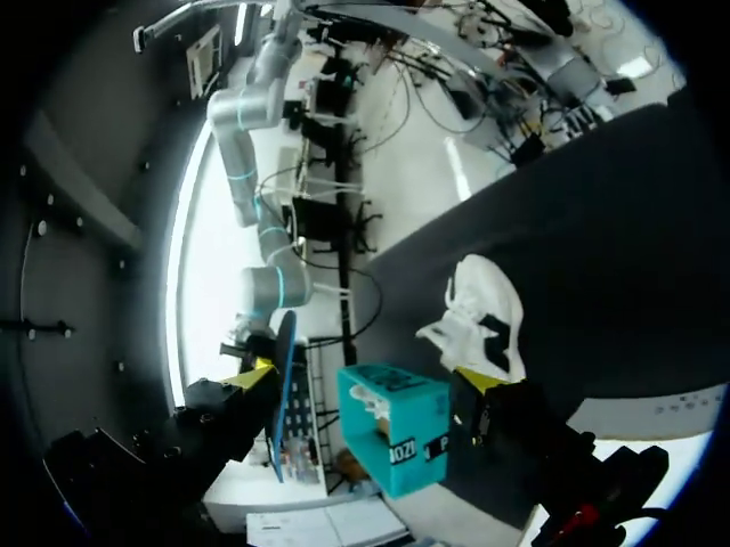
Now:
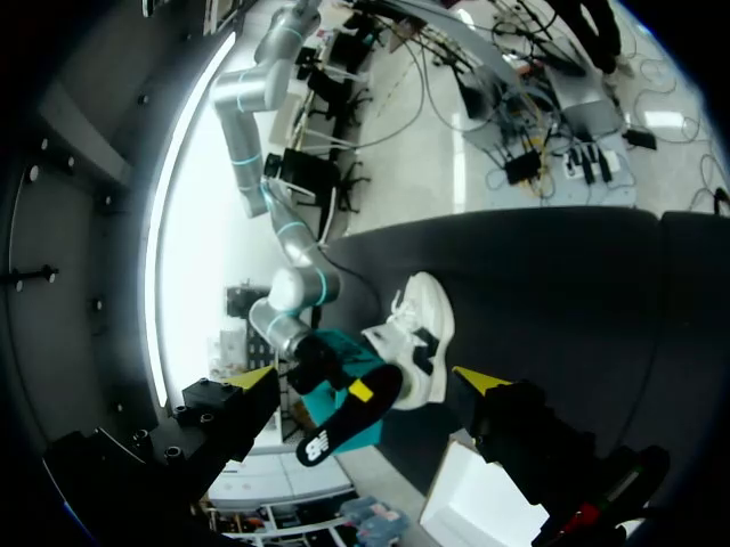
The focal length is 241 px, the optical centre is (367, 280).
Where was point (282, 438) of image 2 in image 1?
[327, 491]
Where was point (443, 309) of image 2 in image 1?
[505, 288]
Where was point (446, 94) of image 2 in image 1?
[435, 110]
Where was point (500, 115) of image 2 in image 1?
[492, 107]
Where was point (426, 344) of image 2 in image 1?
[496, 334]
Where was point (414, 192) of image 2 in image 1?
[428, 214]
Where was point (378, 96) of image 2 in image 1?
[370, 132]
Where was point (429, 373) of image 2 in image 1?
[506, 369]
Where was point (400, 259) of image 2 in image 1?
[437, 257]
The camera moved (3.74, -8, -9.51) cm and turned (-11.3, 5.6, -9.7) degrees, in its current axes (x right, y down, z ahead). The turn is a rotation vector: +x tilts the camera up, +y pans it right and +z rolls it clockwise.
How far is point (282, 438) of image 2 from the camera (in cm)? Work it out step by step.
In image 1: (327, 491)
Lens distortion: too large to triangulate
Depth by eye ~ 292.3 cm
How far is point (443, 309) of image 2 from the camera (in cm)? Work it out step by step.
In image 1: (505, 288)
Lens distortion: too large to triangulate
Depth by eye ~ 45.7 cm
